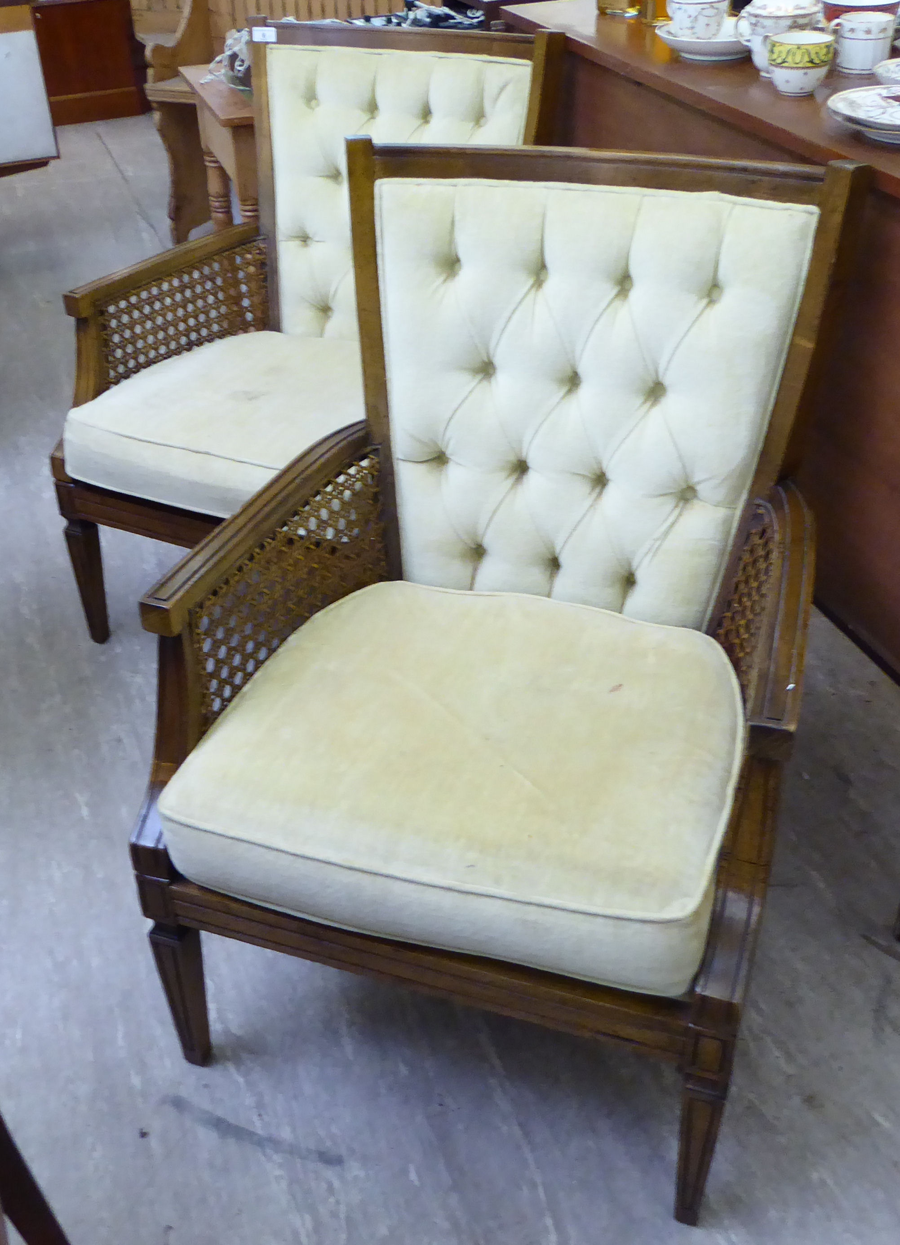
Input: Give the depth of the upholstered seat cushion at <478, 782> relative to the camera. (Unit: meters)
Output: approximately 1.72 m
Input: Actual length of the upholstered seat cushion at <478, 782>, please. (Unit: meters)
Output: approximately 0.55 m
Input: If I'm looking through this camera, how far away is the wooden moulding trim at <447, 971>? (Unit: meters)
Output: approximately 1.72 m
